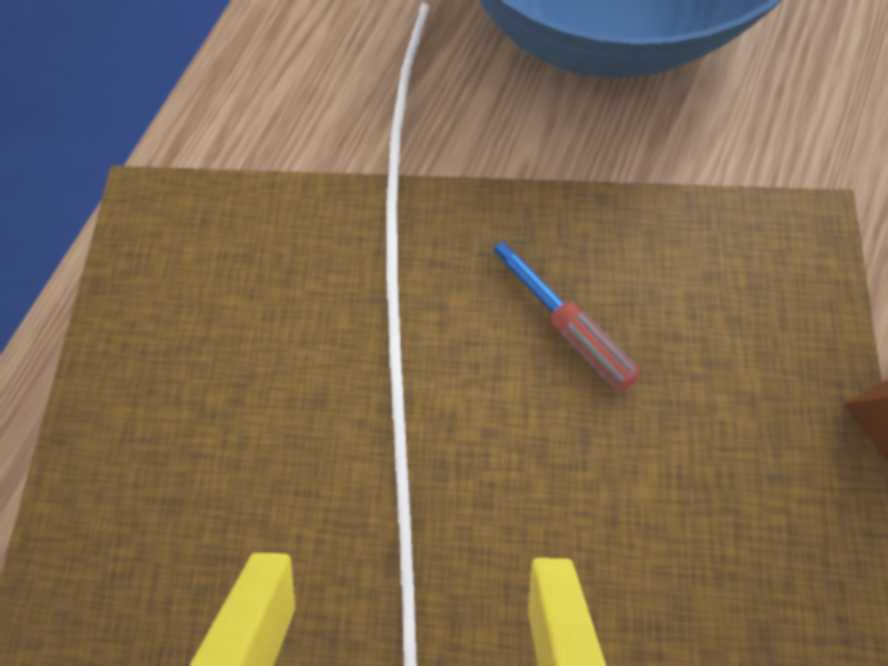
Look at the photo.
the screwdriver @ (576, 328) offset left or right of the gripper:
Right by 72mm
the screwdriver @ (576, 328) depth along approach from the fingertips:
130mm
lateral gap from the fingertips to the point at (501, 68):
Right by 40mm
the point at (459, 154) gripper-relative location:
Right by 15mm, up by 122mm and forward by 201mm
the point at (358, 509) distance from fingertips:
120mm
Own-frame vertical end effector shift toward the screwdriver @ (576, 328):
Up
